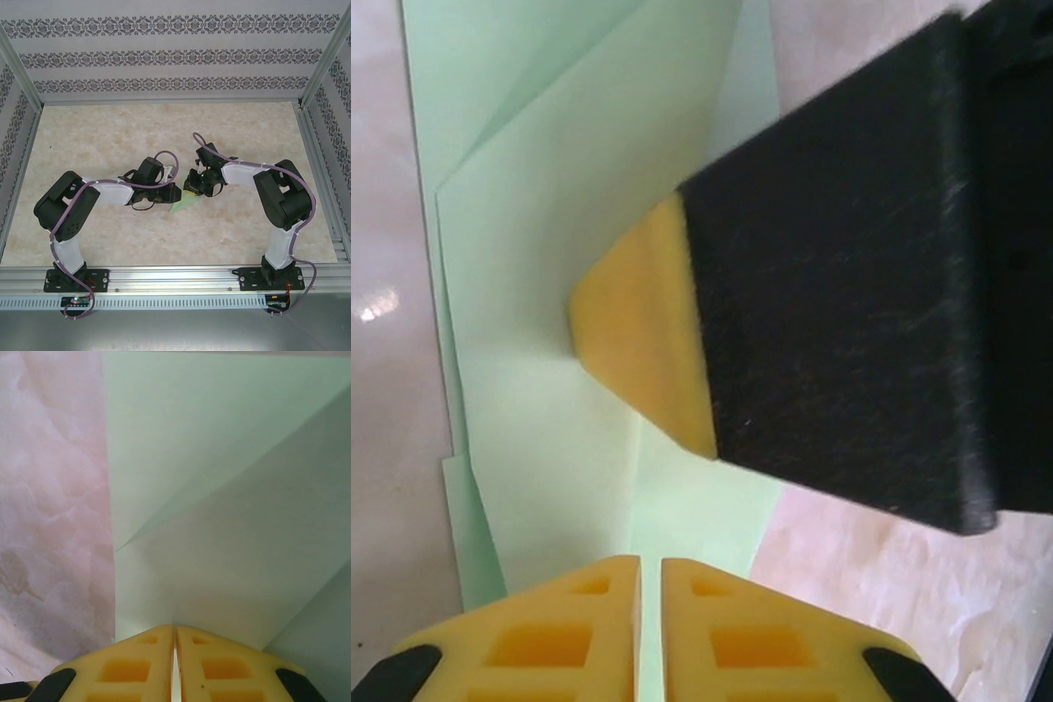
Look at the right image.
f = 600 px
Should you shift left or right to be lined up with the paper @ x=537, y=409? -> left
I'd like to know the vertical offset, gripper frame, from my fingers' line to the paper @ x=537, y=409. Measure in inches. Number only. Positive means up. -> +0.7
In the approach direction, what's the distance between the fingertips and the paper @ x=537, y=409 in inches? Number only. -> 0.9
